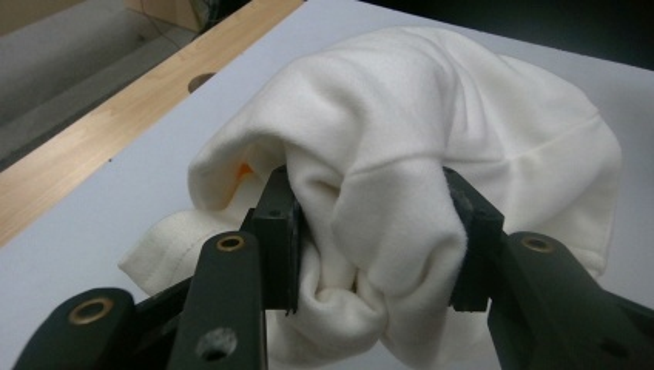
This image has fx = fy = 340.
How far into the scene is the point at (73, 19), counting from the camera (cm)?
around 184.9 cm
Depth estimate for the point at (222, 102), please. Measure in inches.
around 14.1 in
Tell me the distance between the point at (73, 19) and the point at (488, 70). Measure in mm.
around 2442 mm
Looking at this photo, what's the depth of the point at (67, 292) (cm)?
around 23.6 cm
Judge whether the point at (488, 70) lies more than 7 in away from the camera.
no
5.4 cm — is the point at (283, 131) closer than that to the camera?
no
